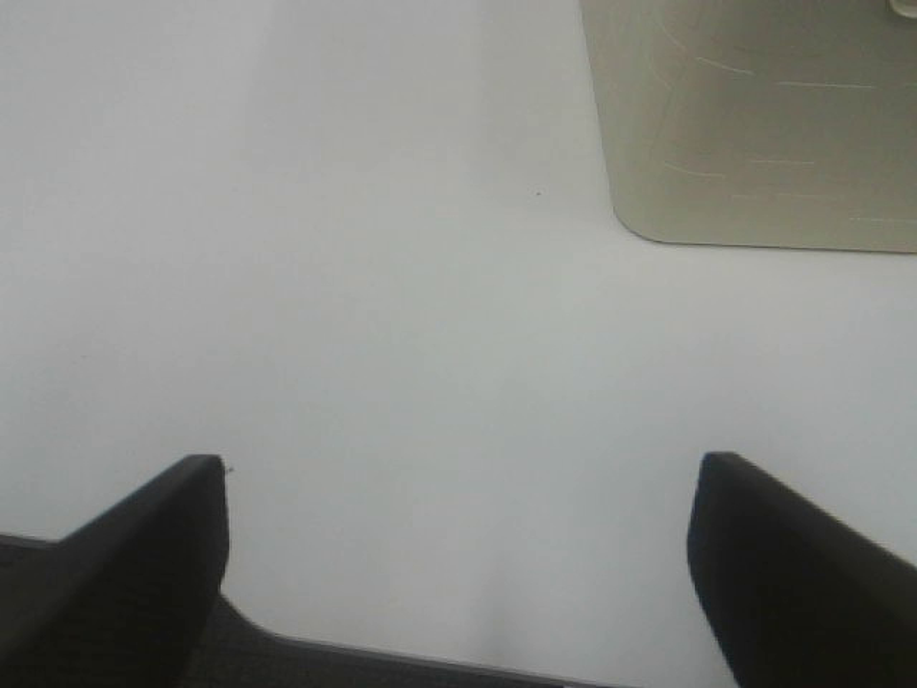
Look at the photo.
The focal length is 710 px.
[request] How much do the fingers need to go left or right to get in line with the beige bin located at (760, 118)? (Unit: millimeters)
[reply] right: 134
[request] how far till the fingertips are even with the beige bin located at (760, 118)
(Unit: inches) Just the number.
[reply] 8.5
